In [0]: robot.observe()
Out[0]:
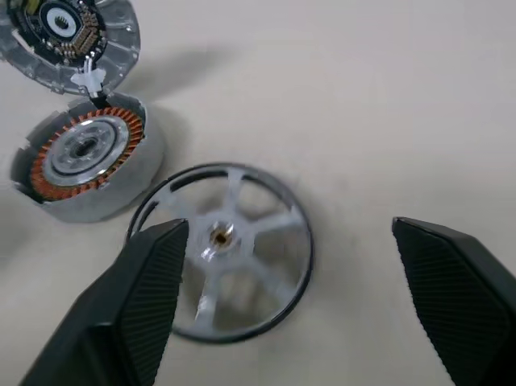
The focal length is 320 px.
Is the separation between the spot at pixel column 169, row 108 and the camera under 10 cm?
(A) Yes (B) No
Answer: B
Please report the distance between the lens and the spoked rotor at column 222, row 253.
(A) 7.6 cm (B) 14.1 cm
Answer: B
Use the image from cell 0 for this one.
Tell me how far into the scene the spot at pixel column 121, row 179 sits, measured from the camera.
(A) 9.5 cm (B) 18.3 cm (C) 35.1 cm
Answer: B
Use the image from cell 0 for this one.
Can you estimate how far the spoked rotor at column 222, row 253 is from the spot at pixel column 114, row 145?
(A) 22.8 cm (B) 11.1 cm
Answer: B
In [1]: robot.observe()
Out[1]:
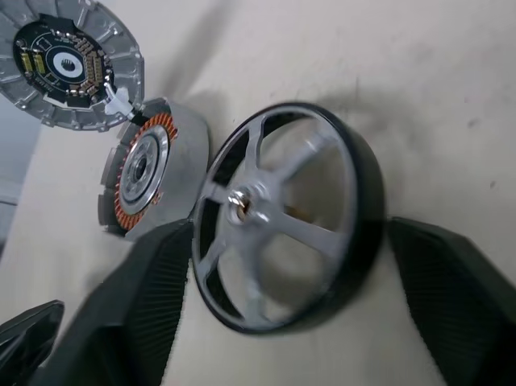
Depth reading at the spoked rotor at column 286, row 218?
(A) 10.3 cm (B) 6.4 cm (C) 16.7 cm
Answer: A
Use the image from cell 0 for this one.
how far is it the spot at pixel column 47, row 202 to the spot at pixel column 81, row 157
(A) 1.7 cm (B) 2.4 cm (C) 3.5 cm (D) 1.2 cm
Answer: C
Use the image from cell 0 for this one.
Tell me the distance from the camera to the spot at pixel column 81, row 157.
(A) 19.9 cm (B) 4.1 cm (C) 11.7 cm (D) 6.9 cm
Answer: A
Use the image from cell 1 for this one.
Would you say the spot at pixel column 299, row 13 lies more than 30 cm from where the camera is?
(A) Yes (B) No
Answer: B
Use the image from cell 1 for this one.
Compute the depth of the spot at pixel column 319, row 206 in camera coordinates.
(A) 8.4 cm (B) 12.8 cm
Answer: B
